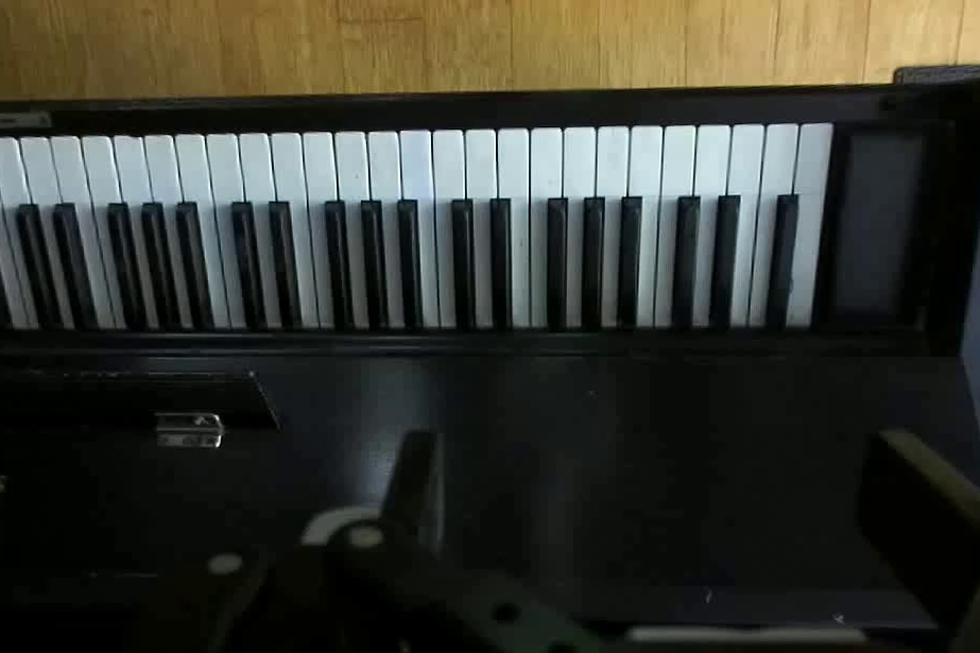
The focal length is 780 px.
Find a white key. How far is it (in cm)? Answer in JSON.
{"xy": [781, 134], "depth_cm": 54.2}
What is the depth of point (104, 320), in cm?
61.6
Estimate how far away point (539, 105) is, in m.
0.55
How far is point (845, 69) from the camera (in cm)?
121.0
